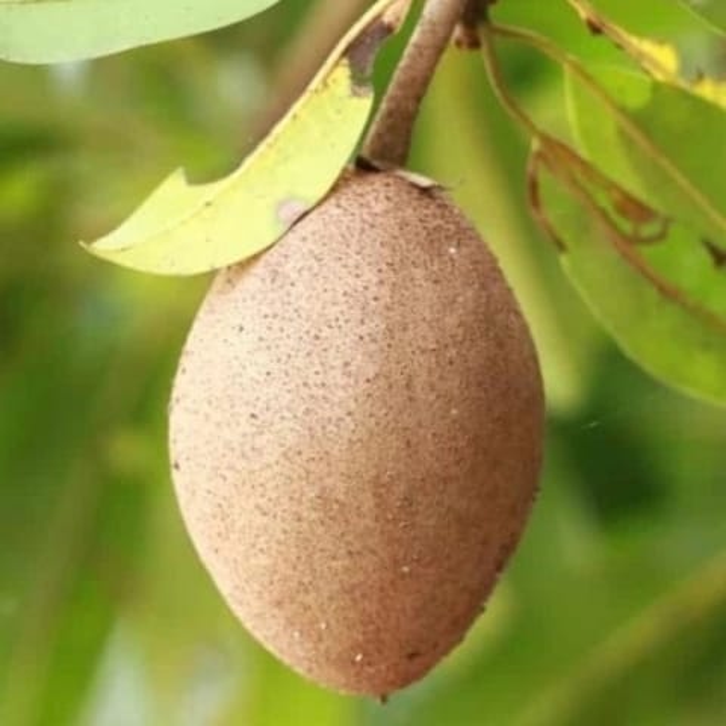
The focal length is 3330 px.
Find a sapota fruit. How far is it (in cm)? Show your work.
Pixel: (357, 434)
Edge pixels: (339, 688), (380, 176)
Apparent span = sqrt((380 - 339)^2 + (688 - 176)^2) = 514 px
True span: about 7.4 cm
Depth = focal length * true span / apparent span = 3330 * 7.4 / 514 = 47.9 cm
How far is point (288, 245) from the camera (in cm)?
48.9
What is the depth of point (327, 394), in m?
0.474
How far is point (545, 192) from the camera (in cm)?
56.8
